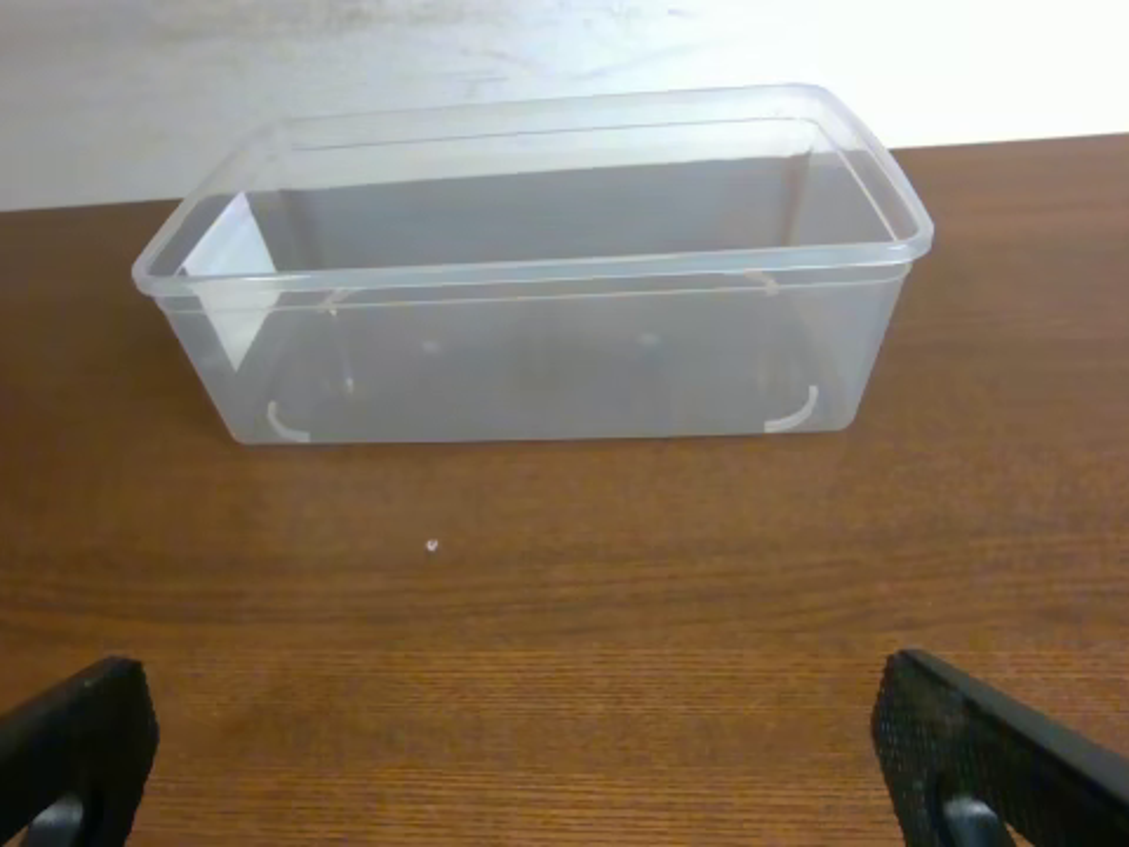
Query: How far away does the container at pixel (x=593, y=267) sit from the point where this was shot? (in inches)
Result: 11.5 inches
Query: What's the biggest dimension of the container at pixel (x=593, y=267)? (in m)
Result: 0.305 metres
